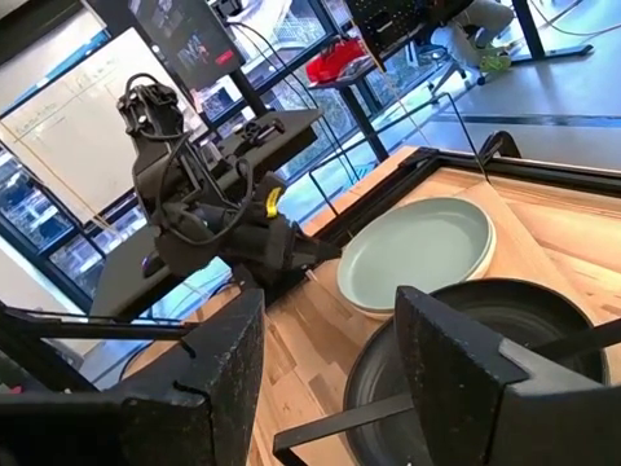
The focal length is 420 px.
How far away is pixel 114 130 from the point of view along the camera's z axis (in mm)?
3127

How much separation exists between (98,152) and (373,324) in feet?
10.395

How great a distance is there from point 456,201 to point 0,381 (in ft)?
8.403

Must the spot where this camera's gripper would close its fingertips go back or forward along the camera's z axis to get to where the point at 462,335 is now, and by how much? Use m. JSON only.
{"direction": "back", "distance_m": 0.032}

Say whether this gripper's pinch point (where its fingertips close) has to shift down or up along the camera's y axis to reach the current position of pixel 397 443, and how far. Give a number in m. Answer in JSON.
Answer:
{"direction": "down", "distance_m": 0.143}

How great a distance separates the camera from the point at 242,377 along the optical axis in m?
0.077

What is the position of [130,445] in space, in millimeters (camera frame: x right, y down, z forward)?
(-16, 19, 36)

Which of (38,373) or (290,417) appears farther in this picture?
(38,373)

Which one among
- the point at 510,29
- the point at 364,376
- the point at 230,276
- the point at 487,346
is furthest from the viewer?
the point at 510,29

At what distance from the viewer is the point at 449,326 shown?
0.267 feet

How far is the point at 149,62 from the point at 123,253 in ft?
7.303

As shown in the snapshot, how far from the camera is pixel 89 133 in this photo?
3.079 metres

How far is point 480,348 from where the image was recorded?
0.072 metres

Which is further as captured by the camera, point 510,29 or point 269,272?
point 510,29

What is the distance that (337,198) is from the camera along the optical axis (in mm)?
911

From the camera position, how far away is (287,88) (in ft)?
11.437

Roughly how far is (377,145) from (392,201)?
7.446 ft

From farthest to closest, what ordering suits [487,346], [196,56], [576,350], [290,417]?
[196,56] → [290,417] → [576,350] → [487,346]

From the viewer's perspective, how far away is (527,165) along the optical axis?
616 millimetres

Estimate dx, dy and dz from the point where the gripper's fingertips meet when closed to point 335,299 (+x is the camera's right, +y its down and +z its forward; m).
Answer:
(0.031, 0.082, 0.528)

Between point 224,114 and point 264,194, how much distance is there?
303.4cm

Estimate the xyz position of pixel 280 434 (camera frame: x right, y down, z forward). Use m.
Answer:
(-0.017, 0.112, 0.234)

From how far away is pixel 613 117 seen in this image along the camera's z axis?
6.998ft

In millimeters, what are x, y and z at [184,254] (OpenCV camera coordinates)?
(-135, 23, 446)

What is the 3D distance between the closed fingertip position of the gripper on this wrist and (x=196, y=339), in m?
0.045

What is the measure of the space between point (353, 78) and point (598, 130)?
126.6 centimetres

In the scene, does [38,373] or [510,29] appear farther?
[510,29]
